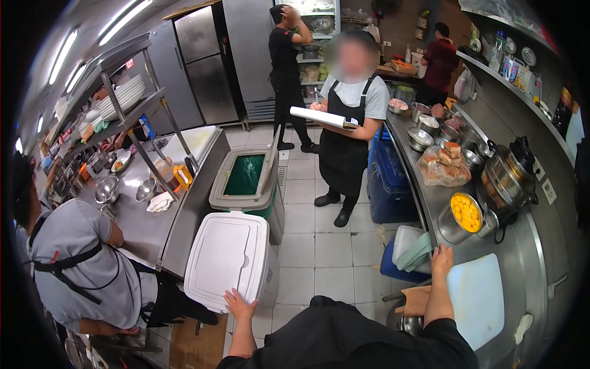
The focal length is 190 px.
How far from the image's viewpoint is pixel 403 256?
0.911 m

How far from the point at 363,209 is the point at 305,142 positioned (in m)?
1.065

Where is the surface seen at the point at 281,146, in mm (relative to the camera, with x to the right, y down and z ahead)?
(-265, -512, 2340)

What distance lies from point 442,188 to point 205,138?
1.451 meters

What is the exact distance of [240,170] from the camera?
4.610 feet

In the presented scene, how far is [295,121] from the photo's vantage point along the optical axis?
6.595 ft

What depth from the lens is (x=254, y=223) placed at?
915 millimetres

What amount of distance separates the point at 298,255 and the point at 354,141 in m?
1.061

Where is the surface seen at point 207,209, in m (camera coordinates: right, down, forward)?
(-0.555, 0.133, 0.996)

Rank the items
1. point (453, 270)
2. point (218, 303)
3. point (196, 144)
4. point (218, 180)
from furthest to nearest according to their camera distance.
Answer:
point (218, 180) > point (196, 144) > point (218, 303) > point (453, 270)

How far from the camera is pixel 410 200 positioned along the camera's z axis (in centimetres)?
132.2

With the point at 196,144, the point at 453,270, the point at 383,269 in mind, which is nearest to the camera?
the point at 453,270

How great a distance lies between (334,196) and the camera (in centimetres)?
176.3

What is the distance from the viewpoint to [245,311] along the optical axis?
22.23 inches

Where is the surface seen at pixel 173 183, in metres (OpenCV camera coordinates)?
(-0.701, -0.016, 0.854)

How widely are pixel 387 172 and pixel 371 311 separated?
3.589 feet

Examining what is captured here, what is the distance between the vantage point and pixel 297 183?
6.780ft

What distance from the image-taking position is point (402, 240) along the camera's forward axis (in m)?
1.121

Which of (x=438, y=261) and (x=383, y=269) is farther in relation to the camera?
(x=383, y=269)

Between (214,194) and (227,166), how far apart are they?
0.821 feet

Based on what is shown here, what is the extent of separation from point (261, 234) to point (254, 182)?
664mm

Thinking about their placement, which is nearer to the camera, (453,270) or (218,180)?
(453,270)

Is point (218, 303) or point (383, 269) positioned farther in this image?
point (383, 269)
